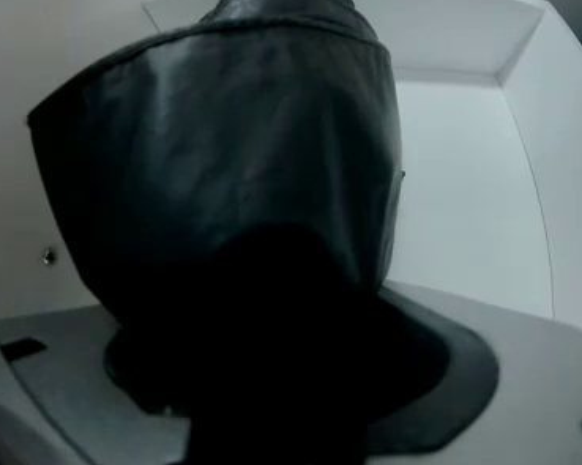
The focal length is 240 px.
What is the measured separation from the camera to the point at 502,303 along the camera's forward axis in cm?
13.6

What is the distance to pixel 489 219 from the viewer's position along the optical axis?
13.5 cm

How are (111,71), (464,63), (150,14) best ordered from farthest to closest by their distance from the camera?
(464,63), (150,14), (111,71)

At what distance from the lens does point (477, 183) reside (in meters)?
0.138

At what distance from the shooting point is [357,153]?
0.081 m

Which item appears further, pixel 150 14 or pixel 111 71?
pixel 150 14

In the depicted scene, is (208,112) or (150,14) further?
(150,14)

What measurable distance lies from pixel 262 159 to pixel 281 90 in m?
0.023

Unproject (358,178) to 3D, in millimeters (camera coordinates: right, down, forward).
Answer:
(25, -19, 85)

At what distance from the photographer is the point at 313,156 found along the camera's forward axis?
0.234ft

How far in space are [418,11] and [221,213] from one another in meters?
0.165

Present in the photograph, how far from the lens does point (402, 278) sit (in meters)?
0.141

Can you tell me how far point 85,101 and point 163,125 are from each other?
1.12 inches

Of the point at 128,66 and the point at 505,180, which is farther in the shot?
the point at 505,180

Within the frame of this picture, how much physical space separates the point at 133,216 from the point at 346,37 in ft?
0.328

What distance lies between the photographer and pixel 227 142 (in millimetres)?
64

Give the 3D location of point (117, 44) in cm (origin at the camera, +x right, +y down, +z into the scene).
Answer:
(-10.1, -9.7, 8.9)

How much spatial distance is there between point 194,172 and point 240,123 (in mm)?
19

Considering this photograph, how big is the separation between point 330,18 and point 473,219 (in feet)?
0.487

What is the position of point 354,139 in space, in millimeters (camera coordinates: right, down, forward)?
(23, -32, 79)

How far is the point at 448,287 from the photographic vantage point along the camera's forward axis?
136 mm

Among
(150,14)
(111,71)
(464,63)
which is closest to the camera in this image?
(111,71)

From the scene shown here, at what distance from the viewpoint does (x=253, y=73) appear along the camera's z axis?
0.060 meters
